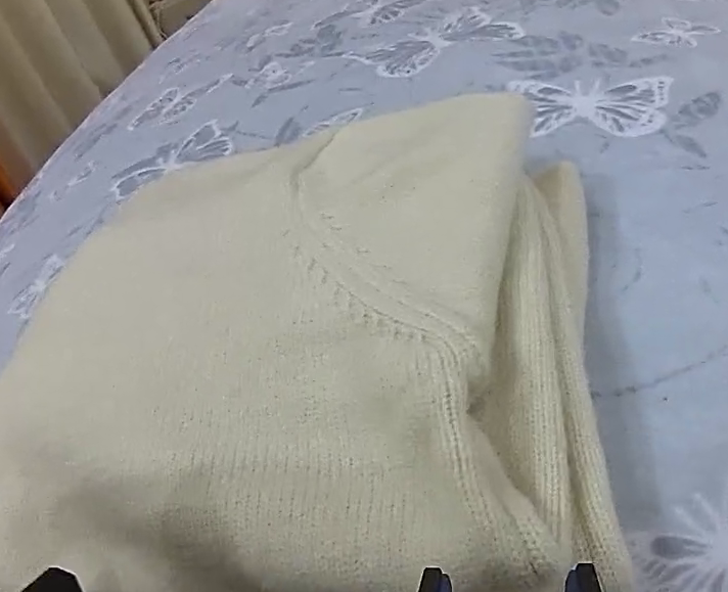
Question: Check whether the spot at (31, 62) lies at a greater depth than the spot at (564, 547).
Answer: yes

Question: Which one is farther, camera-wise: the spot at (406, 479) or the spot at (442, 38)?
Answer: the spot at (442, 38)

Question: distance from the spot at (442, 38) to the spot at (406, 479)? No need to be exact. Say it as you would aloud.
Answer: forty-nine centimetres

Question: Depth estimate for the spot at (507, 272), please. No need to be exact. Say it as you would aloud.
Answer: twenty-one centimetres

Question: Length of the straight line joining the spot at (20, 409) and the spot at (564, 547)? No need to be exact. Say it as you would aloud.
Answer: twenty centimetres

